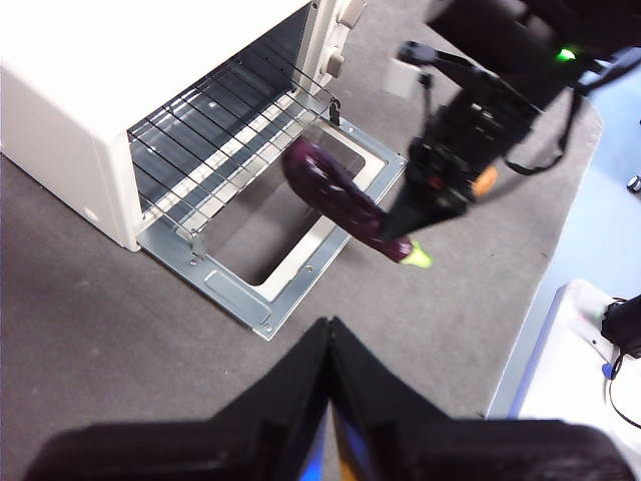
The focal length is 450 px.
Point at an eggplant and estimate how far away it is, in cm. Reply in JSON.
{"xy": [316, 177], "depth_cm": 37.7}
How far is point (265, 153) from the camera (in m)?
0.519
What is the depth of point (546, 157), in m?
0.708
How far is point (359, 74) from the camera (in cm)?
68.9
